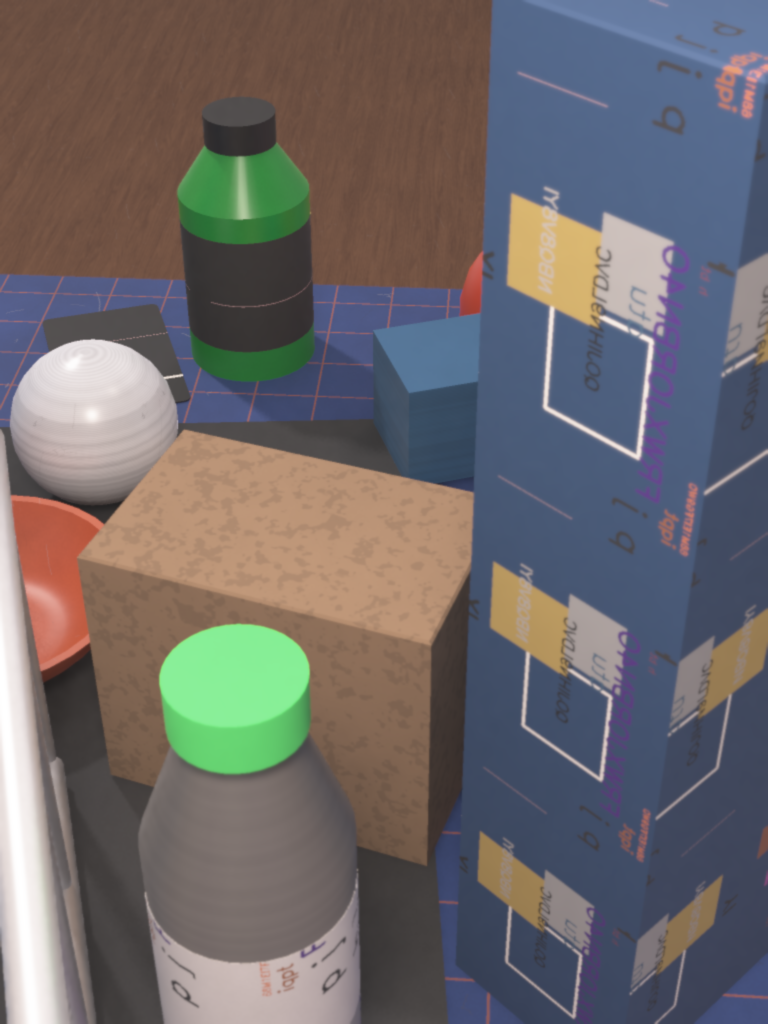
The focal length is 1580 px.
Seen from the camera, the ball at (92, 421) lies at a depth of 58 cm.
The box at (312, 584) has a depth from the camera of 44 cm.
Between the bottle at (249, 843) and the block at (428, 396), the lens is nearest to the bottle.
